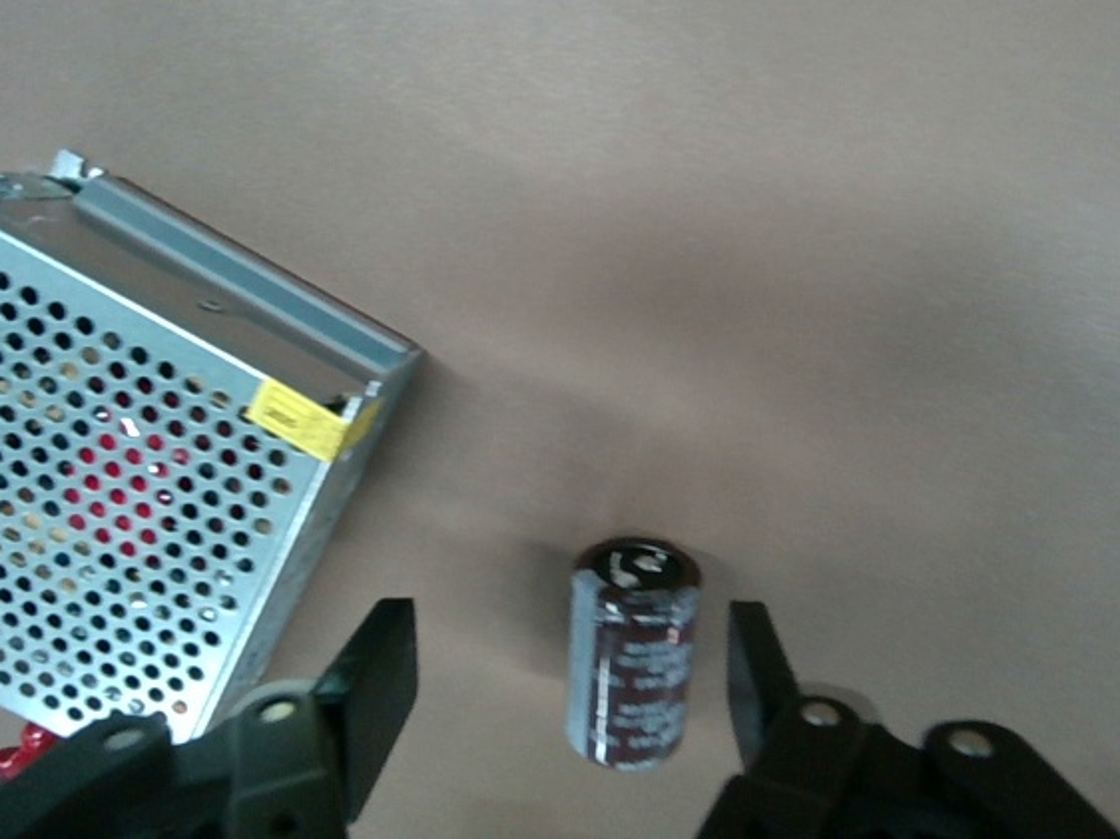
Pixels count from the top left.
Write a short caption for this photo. A black gripper reaches toward a small dark cylinder with pale printing, beside a metal case full of holes.
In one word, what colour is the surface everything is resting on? Beige
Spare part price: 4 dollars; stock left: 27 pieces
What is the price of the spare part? 4 dollars
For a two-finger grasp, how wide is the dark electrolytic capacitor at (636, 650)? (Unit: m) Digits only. 0.029
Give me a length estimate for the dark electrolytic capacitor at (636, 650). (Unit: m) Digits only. 0.053
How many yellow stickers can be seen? Just one
